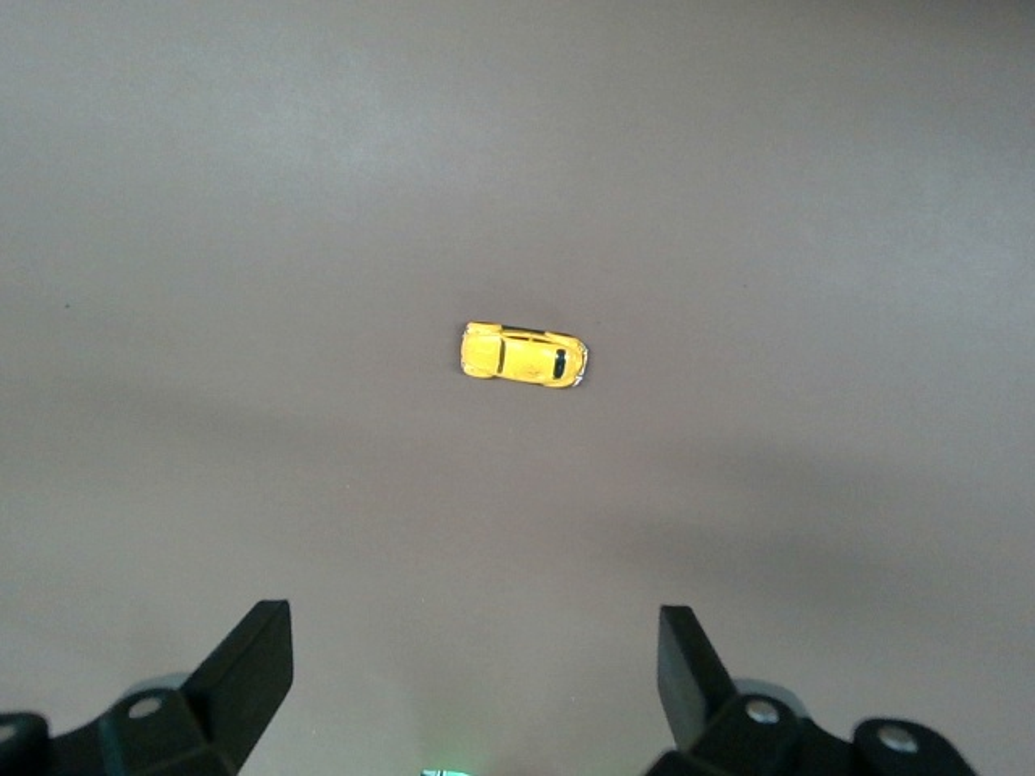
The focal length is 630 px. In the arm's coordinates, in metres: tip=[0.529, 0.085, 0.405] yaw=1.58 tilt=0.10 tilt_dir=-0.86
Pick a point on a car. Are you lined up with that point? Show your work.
Car: at (526, 354)
Where the gripper would land: (539, 380)
Offset right in the picture ≈ -0.011 m
Offset up in the picture ≈ 0.022 m
Picture right, in the arm's axes = (cos(yaw), sin(yaw)) = (cos(1.58), sin(1.58)) = (-0.009, 1.000)
Picture up, in the arm's axes = (-sin(yaw), cos(yaw)) = (-1.000, -0.009)
Move = offset right × picture right + offset up × picture up = -0.011 × (-0.009, 1.000) + 0.022 × (-1.000, -0.009) = (-0.022, -0.011) m
Goal = tip + move = (0.529, 0.085) + (-0.022, -0.011) = (0.507, 0.074) m
Distance to move = √((-0.022)² + (-0.011)²) = 0.025 m
Lined up (within 0.02 m)? 0.025 ≥ 0.02, so no
